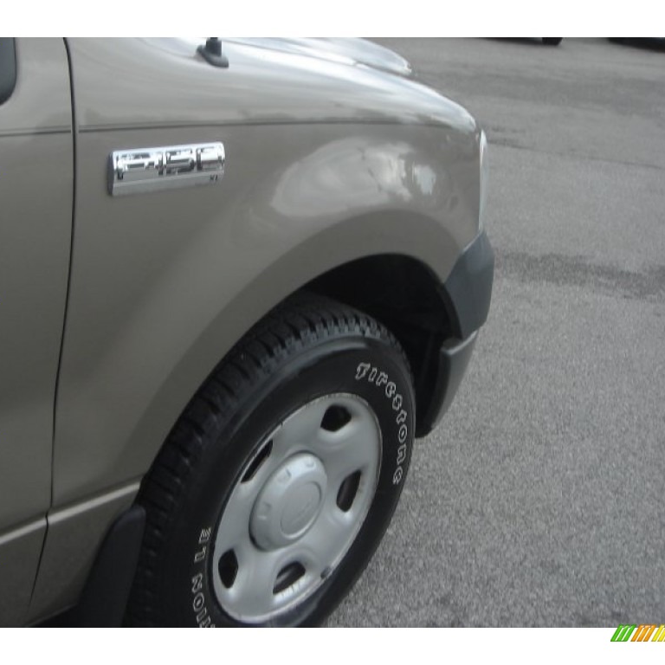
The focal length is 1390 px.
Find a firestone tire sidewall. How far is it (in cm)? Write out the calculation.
Pixel: (240, 445)
Endpoints: (171, 623), (391, 346)
Size in the image = √((391 - 171)² + (623 - 346)²) = 354 px
Physical size ≈ 63.0 cm
Distance from the camera = focal length · physical size / size in the image = 1390 · 63.0 / 354 = 247.4 cm
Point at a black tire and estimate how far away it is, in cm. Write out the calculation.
Pixel: (233, 440)
Endpoints: (148, 623), (369, 318)
Size in the image = √((369 - 148)² + (623 - 318)²) = 377 px
Physical size ≈ 66.1 cm
Distance from the camera = focal length · physical size / size in the image = 1390 · 66.1 / 377 = 243.7 cm
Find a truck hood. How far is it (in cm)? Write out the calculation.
Pixel: (335, 51)
Endpoints: (225, 37), (408, 62)
Size in the image = √((408 - 225)² + (62 - 37)²) = 185 px
Physical size ≈ 39.1 cm
Distance from the camera = focal length · physical size / size in the image = 1390 · 39.1 / 185 = 293.8 cm
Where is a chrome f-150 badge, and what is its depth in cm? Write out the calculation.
Pixel: (165, 168)
Endpoints: (109, 175), (225, 159)
Size in the image = √((225 - 109)² + (175 - 159)²) = 117 px
Physical size ≈ 17.8 cm
Distance from the camera = focal length · physical size / size in the image = 1390 · 17.8 / 117 = 211.5 cm
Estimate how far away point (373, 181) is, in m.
2.468
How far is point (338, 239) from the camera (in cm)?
242.7
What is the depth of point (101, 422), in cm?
217.0
